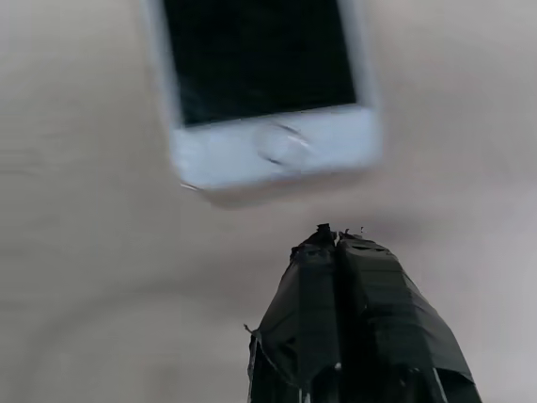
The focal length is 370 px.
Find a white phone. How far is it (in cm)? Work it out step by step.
Location: (268, 85)
Endpoints: (160, 94), (370, 62)
Size in the image = sqrt((370 - 160)**2 + (94 - 62)**2) = 212 px
Actual size ~ 6.3 cm
Distance = focal length * actual size / size in the image = 370 * 6.3 / 212 = 11.0 cm
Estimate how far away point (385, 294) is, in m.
0.066
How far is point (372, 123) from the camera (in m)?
0.117
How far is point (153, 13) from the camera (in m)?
0.101
